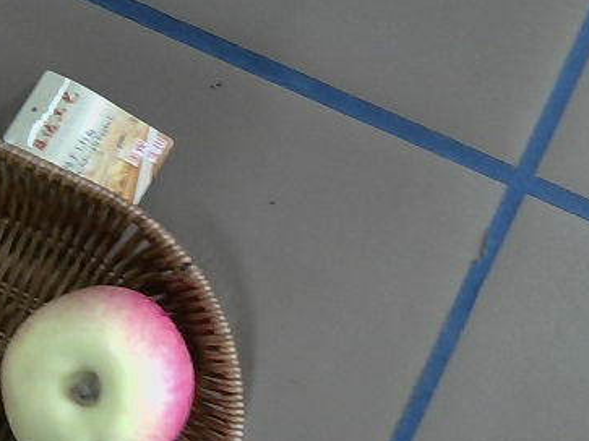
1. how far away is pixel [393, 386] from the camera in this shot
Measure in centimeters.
I'd say 38 cm.
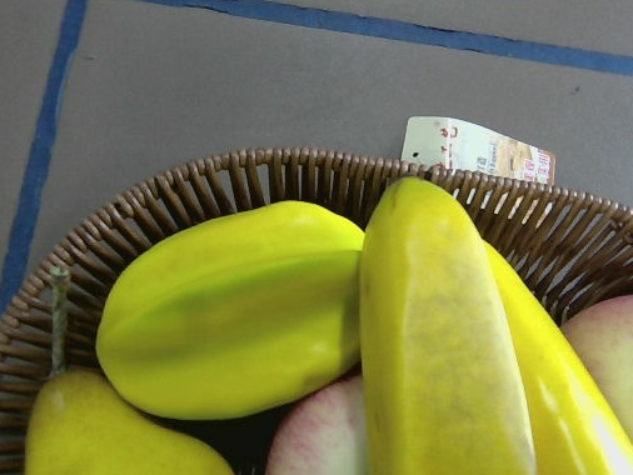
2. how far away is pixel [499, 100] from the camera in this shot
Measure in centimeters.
I'd say 28 cm.
